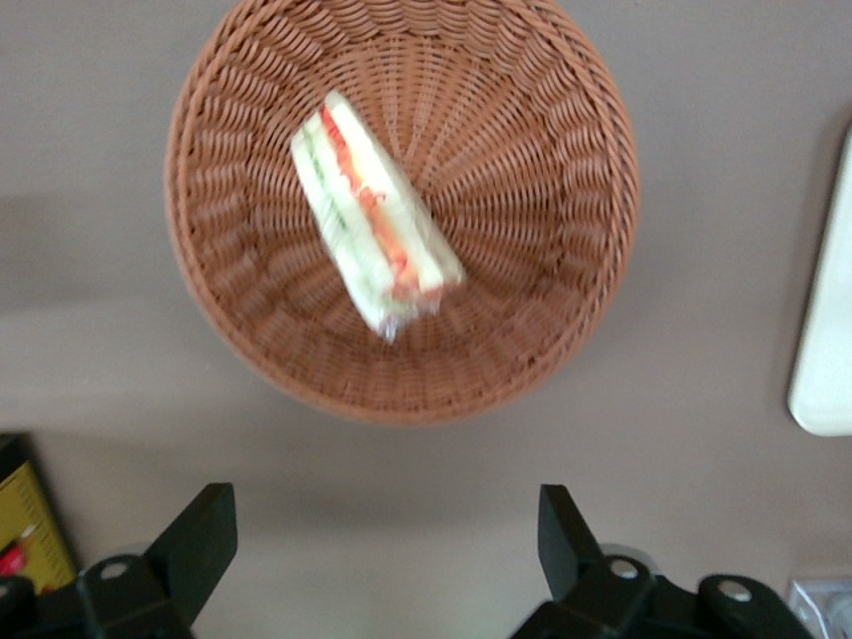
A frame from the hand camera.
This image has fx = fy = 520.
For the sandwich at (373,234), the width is 59 mm.
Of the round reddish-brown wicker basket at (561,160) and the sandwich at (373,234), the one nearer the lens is the sandwich.
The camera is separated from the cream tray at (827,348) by 410 mm.
